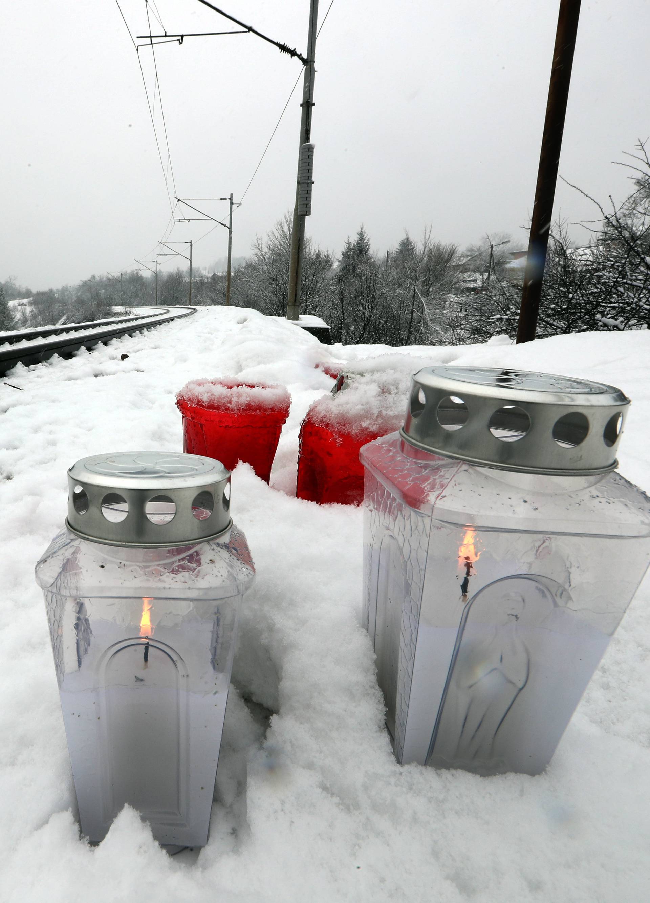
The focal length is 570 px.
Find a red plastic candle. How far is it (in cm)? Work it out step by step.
Position in the image: (347, 436)
Endpoints: (306, 498), (386, 374)
Span in pixels = √((386 - 306)² + (498 - 374)²) = 148 px
Real span ≈ 11.3 cm
Distance = focal length × real span / span in pixels = 570 × 11.3 / 148 = 43.5 cm
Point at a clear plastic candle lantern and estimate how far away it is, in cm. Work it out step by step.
Position in the image: (145, 636)
Endpoints: (147, 451), (155, 836)
Span in pixels = √((155 - 147)² + (836 - 451)²) = 385 px
Real span ≈ 15.4 cm
Distance = focal length × real span / span in pixels = 570 × 15.4 / 385 = 22.8 cm
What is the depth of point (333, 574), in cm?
36.4
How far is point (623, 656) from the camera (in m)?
0.316
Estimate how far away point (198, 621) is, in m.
0.223
